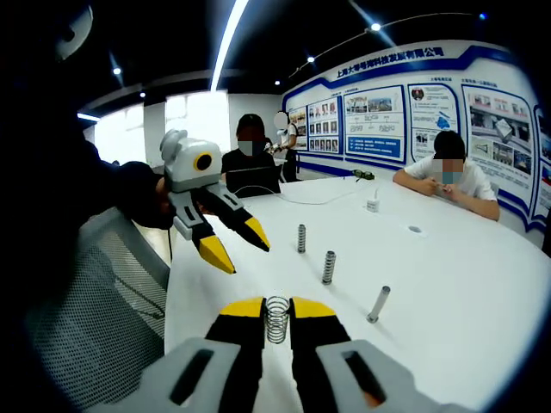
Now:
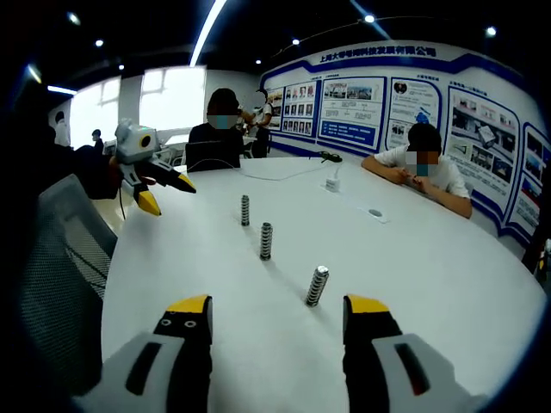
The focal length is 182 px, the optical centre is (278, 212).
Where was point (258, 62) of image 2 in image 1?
[277, 83]
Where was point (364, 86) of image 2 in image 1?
[383, 97]
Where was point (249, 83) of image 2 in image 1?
[269, 105]
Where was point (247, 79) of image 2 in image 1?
[267, 101]
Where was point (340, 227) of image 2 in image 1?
[387, 247]
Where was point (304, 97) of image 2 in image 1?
[327, 115]
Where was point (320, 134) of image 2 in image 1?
[347, 151]
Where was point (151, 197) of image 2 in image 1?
moved
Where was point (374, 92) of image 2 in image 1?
[393, 102]
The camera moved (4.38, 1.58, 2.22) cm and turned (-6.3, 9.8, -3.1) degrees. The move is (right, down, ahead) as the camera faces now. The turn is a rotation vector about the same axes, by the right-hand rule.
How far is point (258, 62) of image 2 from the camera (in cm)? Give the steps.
Same point in image 1: (277, 83)
Lens distortion: too large to triangulate
Depth ≈ 325.7 cm
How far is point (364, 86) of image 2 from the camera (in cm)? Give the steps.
Same point in image 1: (383, 97)
Lens distortion: too large to triangulate
Depth ≈ 177.6 cm
